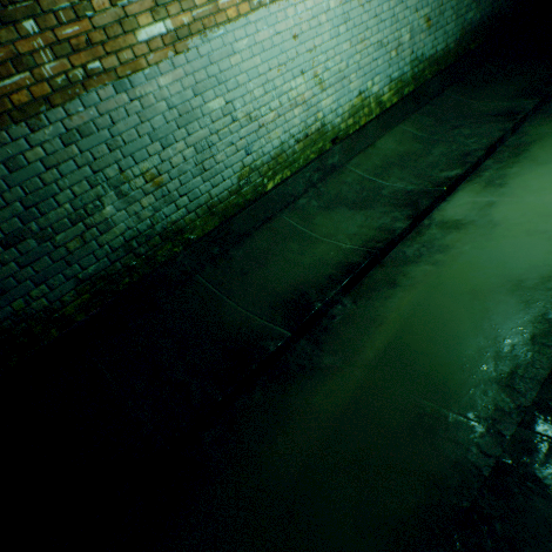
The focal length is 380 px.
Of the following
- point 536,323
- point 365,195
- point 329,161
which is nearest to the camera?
point 536,323

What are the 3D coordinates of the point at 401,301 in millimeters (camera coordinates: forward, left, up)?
(3125, -1022, -221)

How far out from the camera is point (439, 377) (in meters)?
2.38

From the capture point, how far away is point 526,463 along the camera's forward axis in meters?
1.68

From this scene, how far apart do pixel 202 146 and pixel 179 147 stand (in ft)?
0.87

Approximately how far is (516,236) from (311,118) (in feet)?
8.91

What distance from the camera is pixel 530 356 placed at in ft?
7.50

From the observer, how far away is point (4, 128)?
2.83 m

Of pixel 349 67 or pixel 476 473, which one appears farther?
pixel 349 67

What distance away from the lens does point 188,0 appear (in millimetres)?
3572

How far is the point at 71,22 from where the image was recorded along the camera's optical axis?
3000mm

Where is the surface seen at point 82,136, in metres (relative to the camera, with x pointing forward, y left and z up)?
(3.19, 1.63, 1.16)

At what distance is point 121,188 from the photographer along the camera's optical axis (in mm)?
3455

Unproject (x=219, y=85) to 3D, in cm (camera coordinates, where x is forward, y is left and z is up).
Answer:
(392, 59, 191)

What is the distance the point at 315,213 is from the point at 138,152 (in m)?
2.02

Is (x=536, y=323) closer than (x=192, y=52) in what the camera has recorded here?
Yes

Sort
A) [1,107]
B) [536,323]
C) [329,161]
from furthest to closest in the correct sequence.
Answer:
1. [329,161]
2. [1,107]
3. [536,323]

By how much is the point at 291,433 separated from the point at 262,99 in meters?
3.53

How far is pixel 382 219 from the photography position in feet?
13.6

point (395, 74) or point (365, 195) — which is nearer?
point (365, 195)

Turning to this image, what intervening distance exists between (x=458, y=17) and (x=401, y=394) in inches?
263

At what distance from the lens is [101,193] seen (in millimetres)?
3349

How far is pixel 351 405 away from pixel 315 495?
616mm
